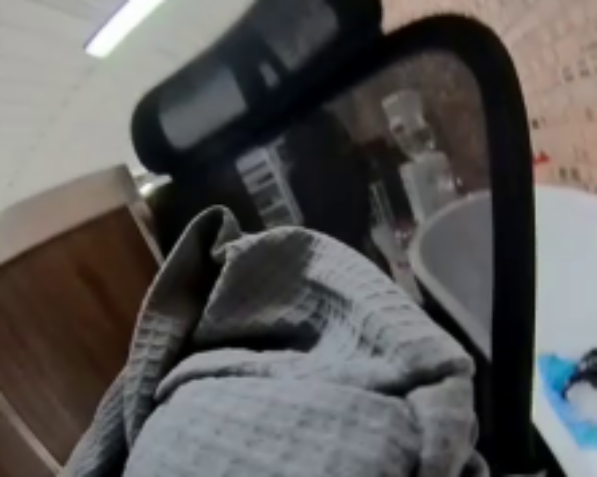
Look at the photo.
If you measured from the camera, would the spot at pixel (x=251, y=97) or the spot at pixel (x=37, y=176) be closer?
the spot at pixel (x=251, y=97)
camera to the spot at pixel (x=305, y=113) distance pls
approximately 32.7 cm
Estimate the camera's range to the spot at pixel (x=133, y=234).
approximately 42.6 cm
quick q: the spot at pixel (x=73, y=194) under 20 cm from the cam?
no
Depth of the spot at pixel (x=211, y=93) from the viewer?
approximately 34.6 cm
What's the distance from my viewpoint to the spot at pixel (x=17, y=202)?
approximately 29.3 cm
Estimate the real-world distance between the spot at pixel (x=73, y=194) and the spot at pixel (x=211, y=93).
approximately 26.8 cm
